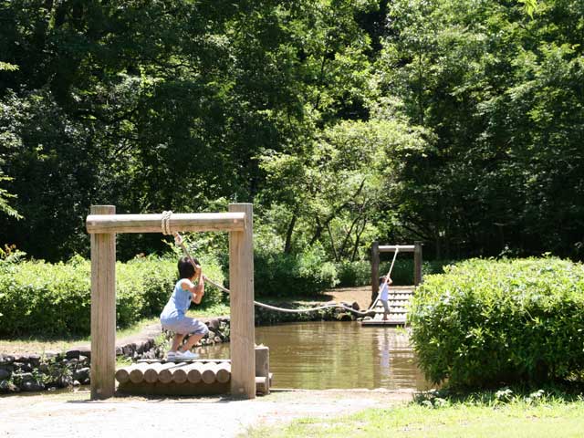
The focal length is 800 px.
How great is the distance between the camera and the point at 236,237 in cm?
928

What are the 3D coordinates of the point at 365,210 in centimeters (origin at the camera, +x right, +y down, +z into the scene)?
(292, -35, 3183)

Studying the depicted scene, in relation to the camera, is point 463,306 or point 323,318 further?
point 323,318

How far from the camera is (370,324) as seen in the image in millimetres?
22234

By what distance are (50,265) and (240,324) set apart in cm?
736

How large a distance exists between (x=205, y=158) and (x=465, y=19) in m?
14.1

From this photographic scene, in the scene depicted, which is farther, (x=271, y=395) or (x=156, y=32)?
(x=156, y=32)

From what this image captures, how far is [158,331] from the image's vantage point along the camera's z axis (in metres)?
16.0

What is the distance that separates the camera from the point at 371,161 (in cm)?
2998

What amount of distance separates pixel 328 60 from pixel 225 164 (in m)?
9.01

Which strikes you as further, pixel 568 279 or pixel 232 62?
pixel 232 62

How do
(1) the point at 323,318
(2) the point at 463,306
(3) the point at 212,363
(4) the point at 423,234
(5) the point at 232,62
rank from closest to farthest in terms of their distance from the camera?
(2) the point at 463,306 < (3) the point at 212,363 < (1) the point at 323,318 < (5) the point at 232,62 < (4) the point at 423,234

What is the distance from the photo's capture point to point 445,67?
33125 mm

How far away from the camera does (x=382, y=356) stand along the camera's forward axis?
16.2m

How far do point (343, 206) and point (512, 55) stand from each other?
878 cm

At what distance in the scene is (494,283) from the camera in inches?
334

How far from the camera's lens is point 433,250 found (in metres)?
38.8

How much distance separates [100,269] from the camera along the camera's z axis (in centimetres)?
945

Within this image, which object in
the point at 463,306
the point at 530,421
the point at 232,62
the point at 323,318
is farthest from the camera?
the point at 232,62

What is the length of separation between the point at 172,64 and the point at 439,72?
11.3m

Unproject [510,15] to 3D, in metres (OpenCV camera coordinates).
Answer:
(8.50, -7.89, 31.08)

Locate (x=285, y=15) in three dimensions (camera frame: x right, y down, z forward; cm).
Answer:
(-27, -788, 3102)

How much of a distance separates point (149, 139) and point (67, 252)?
4961 millimetres
